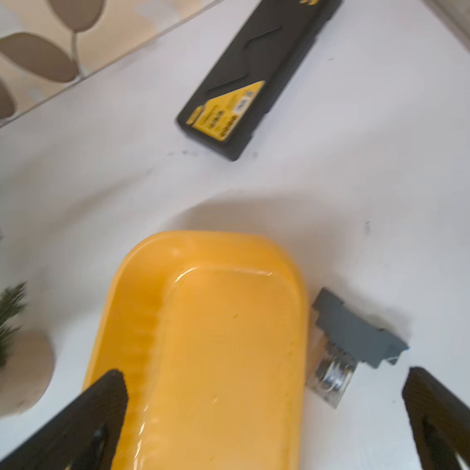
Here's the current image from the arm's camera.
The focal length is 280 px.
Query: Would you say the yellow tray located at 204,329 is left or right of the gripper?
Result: For the yellow tray located at 204,329, it's left.
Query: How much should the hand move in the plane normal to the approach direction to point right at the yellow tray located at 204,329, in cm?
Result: Shift 5.4 cm left and 11.3 cm down.
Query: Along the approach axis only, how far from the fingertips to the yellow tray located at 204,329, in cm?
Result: Approximately 13.6 cm.
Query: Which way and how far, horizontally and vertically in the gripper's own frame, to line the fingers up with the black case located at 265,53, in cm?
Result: You'd move 0.4 cm right and 11.3 cm up.
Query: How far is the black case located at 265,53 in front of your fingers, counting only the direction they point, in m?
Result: Roughly 0.308 m.
